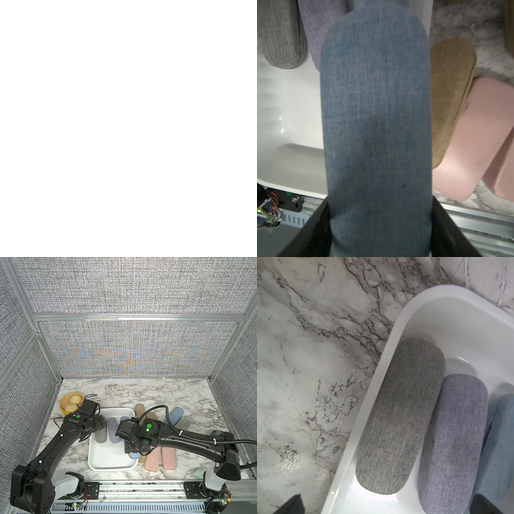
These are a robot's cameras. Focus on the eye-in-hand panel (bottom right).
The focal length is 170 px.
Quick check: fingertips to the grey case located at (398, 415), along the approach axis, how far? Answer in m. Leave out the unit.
0.083

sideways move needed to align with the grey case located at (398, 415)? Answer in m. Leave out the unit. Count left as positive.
-0.016

